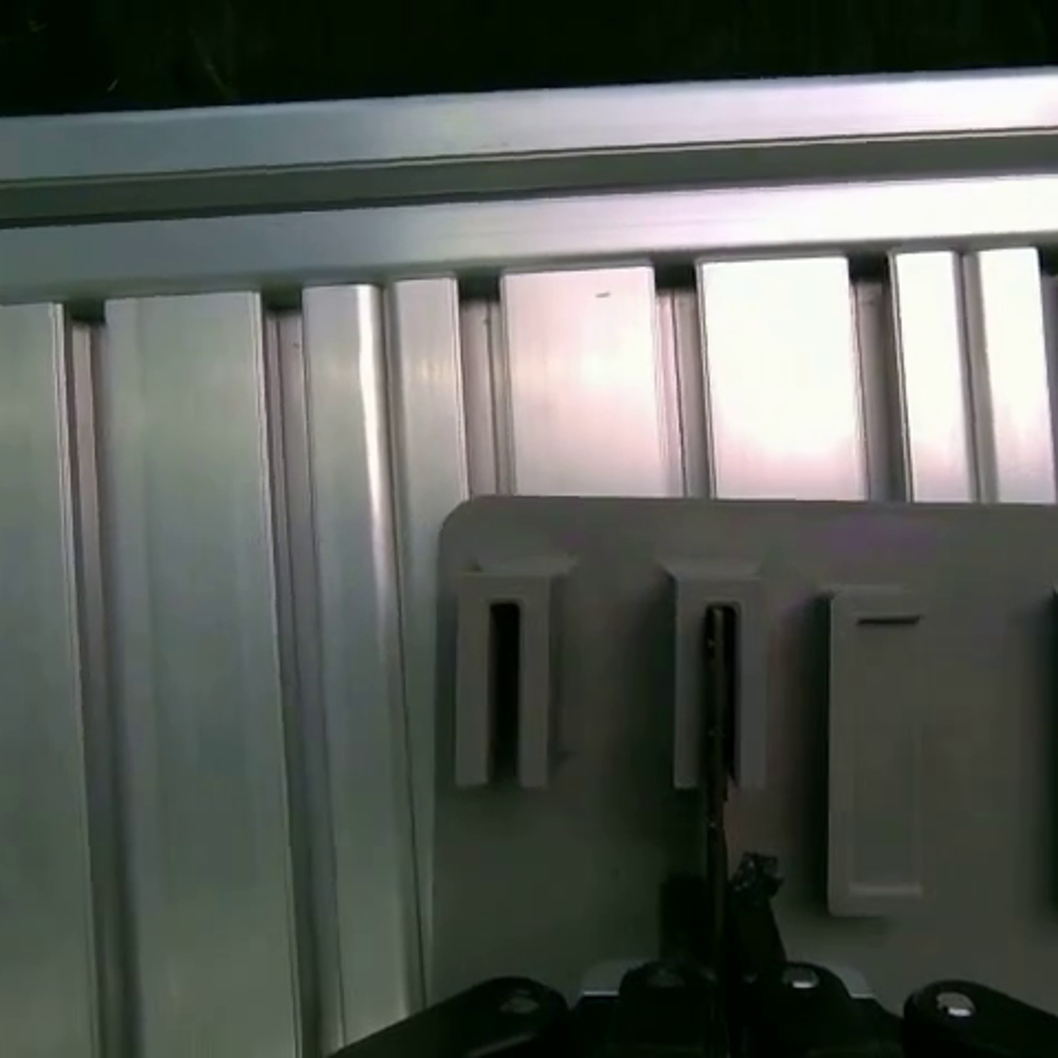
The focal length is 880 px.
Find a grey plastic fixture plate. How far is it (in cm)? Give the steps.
Pixel: (1030, 726)
Endpoints: (896, 1001), (904, 507)
Span in the image = √((904 - 896)² + (1001 - 507)²) = 494 px
Real span ≈ 9.6 cm
Depth = focal length × real span / span in the image = 880 × 9.6 / 494 = 17.1 cm
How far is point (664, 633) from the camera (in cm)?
16.7
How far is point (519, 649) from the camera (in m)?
0.159
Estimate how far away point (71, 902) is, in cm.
16.9
